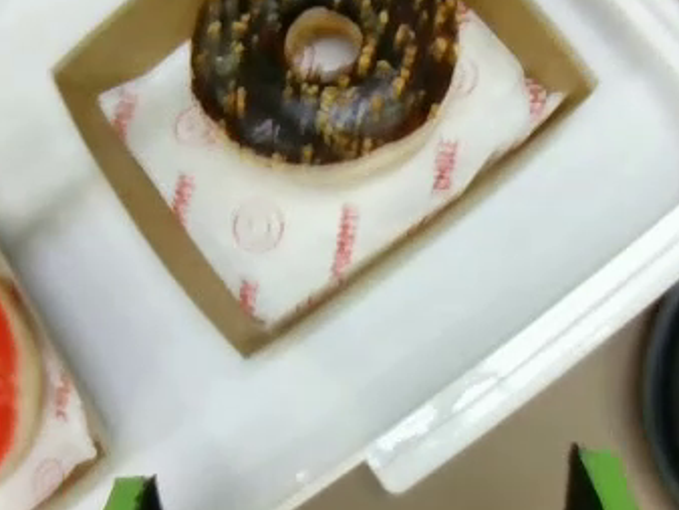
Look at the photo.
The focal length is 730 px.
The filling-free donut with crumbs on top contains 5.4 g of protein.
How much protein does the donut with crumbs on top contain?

5.4 g

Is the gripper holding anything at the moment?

No, nothing.

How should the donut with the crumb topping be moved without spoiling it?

Lift it gently by its holder, keeping it level.

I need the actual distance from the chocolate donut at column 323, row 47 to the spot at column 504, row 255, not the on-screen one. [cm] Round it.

10 centimeters

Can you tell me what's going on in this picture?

A donut with dark glaze and golden crumbs sits on printed paper in a shallow cardboard holder, on a white surface with a raised edge. Part of a red-topped donut on similar paper shows at the left, and a dark curved object is cut off at the right. Two green gripper tips show at the bottom.

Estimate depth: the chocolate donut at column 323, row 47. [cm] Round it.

25 centimeters

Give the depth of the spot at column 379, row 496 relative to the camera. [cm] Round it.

25 centimeters

